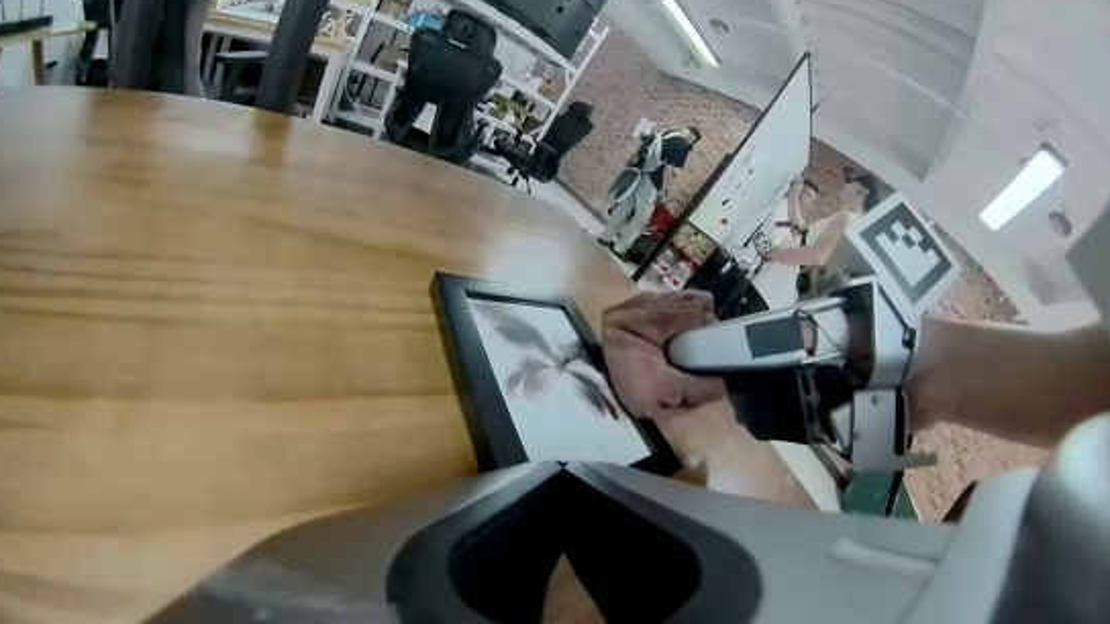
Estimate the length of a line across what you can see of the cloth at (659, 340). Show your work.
True size ≈ 7.9 cm
Edges: (652, 289), (670, 412)
Size in pixels = √((670 − 652)² + (412 − 289)²) = 124 px
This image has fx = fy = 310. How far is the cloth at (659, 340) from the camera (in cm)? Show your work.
Distance = focal length × true size / size in pixels = 310 × 7.9 / 124 = 19.8 cm
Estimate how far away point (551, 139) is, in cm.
258.7
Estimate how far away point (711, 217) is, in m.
1.241
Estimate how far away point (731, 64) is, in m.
2.654
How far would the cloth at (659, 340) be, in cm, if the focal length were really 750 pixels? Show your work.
Distance = focal length × true size / size in pixels = 750 × 7.9 / 124 = 47.8 cm
